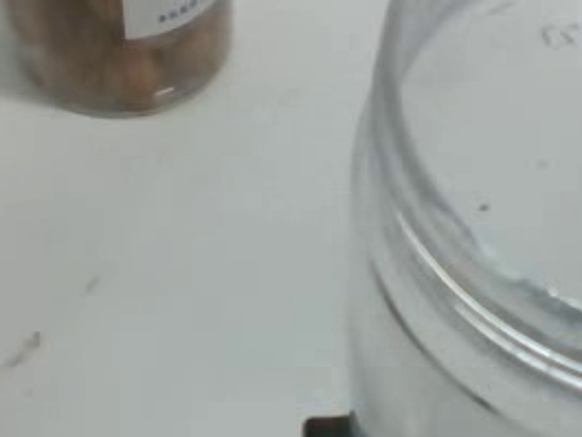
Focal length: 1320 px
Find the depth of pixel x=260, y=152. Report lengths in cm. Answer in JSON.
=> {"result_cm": 37.0}
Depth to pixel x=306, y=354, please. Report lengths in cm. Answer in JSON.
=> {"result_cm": 33.2}
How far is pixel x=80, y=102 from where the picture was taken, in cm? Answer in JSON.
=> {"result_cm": 37.4}
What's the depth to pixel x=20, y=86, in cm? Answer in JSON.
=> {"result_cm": 38.1}
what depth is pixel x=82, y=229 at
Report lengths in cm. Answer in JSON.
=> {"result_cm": 35.3}
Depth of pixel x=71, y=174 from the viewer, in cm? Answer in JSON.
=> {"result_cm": 36.4}
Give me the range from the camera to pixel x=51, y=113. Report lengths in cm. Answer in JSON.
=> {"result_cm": 37.6}
